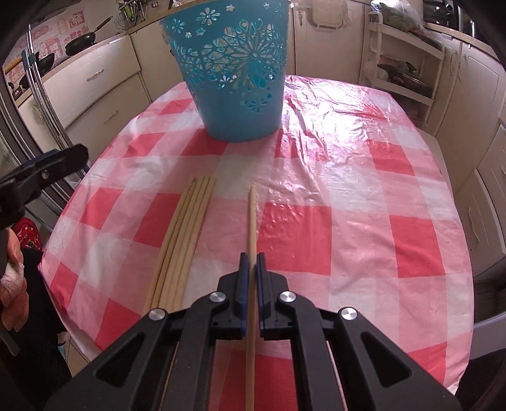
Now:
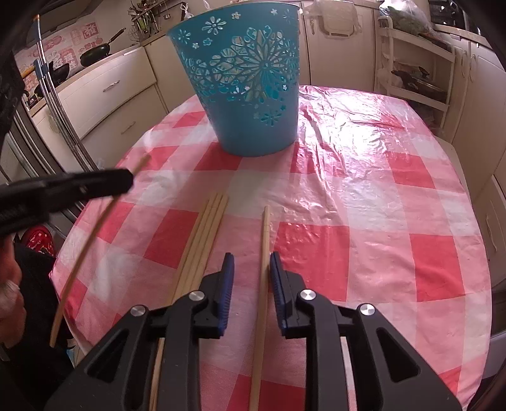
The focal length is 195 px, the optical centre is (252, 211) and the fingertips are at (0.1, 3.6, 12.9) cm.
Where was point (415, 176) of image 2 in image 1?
[395, 164]
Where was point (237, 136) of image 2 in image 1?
[223, 123]
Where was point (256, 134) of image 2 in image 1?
[242, 120]
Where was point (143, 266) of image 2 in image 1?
[133, 249]
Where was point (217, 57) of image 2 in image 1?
[209, 47]
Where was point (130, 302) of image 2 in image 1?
[121, 286]
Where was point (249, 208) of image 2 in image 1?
[236, 189]
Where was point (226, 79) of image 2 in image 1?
[216, 68]
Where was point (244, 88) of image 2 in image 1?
[231, 77]
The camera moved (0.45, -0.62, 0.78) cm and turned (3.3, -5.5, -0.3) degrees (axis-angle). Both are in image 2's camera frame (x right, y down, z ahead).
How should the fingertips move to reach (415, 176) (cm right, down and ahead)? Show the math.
Same point in image 1: (395, 164)
Lens distortion: too large to triangulate
Depth by eye ≈ 15.0 cm
Right of the camera ≈ 17.2 cm
Down from the camera ≈ -3.7 cm
Offset = (right, down, depth) - fingertips = (17.2, -3.7, 15.0) - (0.1, 3.6, 12.9) = (17.1, -7.3, 2.1) cm
Between the fingers? no
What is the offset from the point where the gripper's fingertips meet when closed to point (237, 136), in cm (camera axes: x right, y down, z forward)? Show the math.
Same point in image 1: (223, 123)
Lens distortion: small
With the camera's turn undone = (223, 123) rotated by (-3.3, 5.5, 0.3) degrees = (243, 137)
Shift in x = 243 - 237 = 6 px, too small to triangulate
Depth by eye ≈ 19.2 cm
Right of the camera ≈ -1.6 cm
Down from the camera ≈ -7.8 cm
Offset = (right, down, depth) - fingertips = (-1.6, -7.8, 19.2) - (0.1, 3.6, 12.9) = (-1.7, -11.4, 6.3) cm
Between the fingers? no
